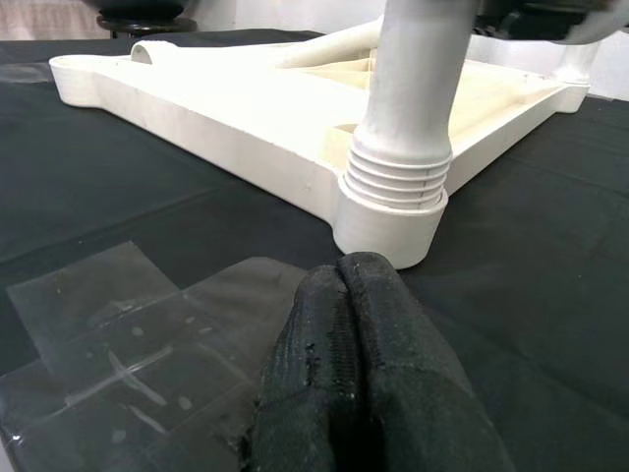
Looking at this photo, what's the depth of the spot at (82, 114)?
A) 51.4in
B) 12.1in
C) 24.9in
B)
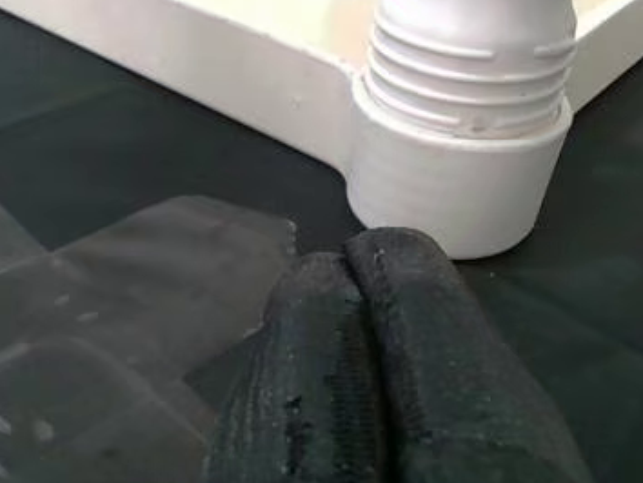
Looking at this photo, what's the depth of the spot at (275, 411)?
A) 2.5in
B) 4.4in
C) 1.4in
A)
